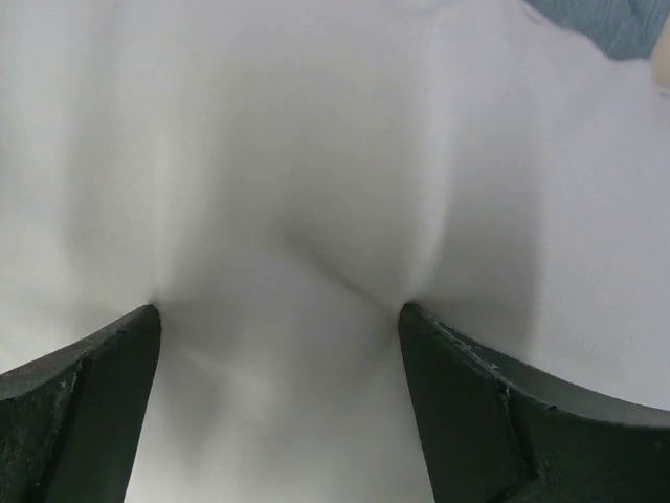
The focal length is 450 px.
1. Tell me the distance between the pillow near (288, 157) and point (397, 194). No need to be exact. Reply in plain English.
The distance is about 4 cm.
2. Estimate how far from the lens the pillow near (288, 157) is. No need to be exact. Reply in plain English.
The pillow near (288, 157) sits about 15 cm away.
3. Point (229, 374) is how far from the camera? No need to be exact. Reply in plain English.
Roughly 15 cm from the viewpoint.
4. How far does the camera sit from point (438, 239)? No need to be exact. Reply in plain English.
Close to 16 cm.
